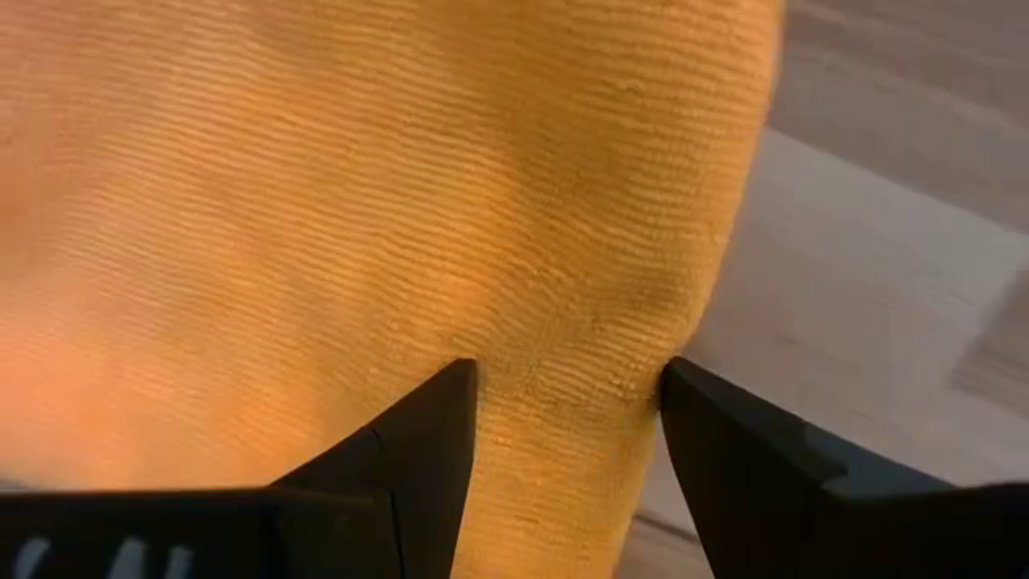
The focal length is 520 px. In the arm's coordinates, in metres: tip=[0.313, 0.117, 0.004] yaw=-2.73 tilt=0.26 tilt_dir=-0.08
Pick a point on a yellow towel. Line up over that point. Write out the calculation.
Yellow towel: pixel (344, 192)
Going straight down, the gripper lands at: (575, 375)
Gap right in the image ≈ -0.052 m
Gap up in the image ≈ 0.038 m
Image right, in the arm's axes = (cos(yaw), sin(yaw)) = (cos(-2.73), sin(-2.73)) = (-0.916, -0.400)
Image up, in the arm's axes = (-sin(yaw), cos(yaw)) = (0.400, -0.916)
Move = gap right · image right + gap up · image up = -0.052 · (-0.916, -0.400) + 0.038 · (0.400, -0.916) = (0.063, -0.014) m
Goal = tip + move = (0.313, 0.117) + (0.063, -0.014) = (0.376, 0.103) m
Distance to move = √(0.063² + (-0.014)²) = 0.065 m
Lined up already (within 0.02 m)? 0.065 ≥ 0.02, so no
